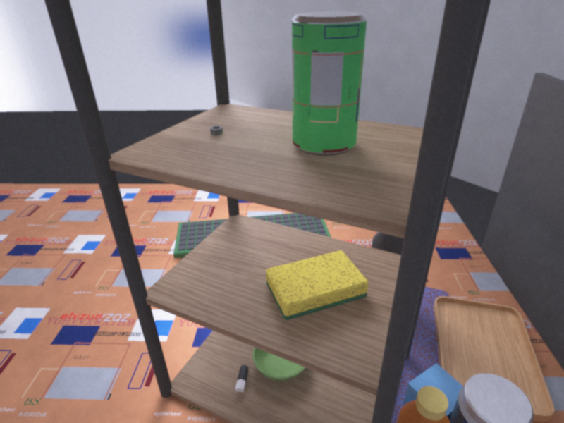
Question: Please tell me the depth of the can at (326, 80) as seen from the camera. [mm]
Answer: 337 mm

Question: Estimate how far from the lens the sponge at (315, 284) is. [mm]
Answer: 452 mm

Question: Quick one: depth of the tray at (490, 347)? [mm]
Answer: 629 mm

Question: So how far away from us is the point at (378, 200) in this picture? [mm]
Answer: 300 mm

